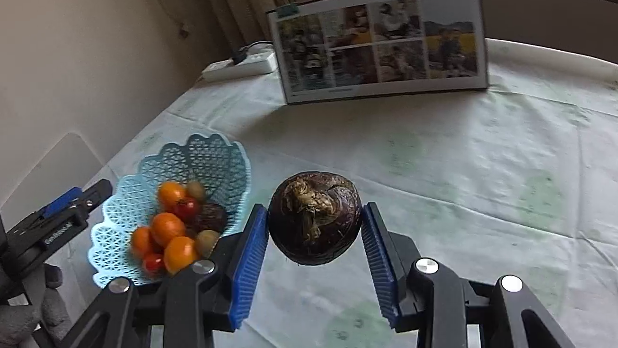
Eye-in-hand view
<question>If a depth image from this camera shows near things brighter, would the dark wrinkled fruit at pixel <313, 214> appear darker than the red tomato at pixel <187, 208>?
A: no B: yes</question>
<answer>A</answer>
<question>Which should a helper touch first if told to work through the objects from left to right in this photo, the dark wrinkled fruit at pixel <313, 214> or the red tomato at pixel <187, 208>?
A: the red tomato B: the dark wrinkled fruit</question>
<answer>A</answer>
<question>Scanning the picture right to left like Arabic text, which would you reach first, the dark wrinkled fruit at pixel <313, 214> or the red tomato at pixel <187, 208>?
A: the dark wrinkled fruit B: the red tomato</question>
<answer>A</answer>
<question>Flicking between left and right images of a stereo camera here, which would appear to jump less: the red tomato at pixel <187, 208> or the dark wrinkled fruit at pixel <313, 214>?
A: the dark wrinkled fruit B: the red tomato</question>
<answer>B</answer>
